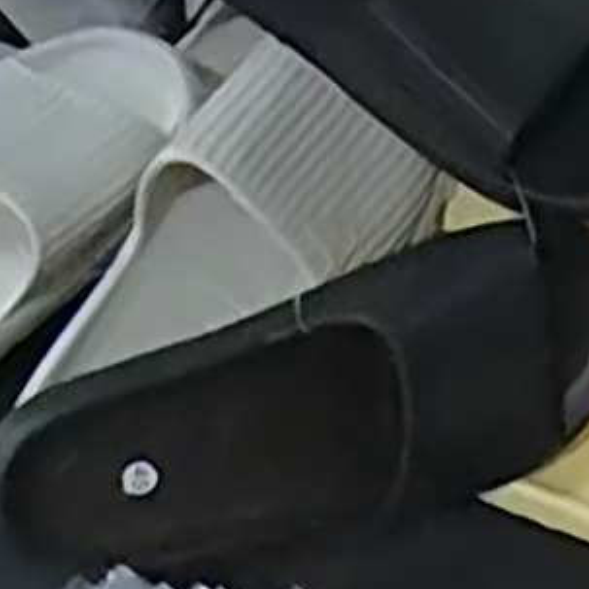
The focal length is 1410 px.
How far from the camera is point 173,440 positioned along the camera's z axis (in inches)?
22.78

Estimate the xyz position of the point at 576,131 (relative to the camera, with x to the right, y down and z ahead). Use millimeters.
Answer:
(122, -70, 616)

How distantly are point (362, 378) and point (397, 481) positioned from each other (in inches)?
1.91

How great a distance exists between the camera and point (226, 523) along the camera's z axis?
1.926 feet

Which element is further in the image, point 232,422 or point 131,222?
point 131,222

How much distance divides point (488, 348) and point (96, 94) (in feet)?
0.826

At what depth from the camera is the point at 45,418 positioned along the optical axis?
570 millimetres

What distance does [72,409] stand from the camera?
22.36 inches

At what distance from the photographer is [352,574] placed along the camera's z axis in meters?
0.591

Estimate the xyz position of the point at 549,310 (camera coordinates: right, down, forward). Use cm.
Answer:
(10.8, 0.7, 59.5)

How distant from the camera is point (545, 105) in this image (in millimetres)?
611

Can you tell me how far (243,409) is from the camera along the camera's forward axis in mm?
575

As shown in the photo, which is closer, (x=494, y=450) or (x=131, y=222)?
(x=494, y=450)

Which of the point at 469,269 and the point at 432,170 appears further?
the point at 432,170

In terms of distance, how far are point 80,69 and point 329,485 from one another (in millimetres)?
254

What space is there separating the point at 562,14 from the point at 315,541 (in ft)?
0.830

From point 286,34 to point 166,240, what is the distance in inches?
4.49

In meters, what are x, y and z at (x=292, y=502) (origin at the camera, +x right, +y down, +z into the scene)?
(-0.001, 0.087, 0.586)

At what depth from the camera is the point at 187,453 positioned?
58.0 cm

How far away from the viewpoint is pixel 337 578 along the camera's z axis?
1.940ft

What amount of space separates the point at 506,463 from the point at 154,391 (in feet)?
0.492
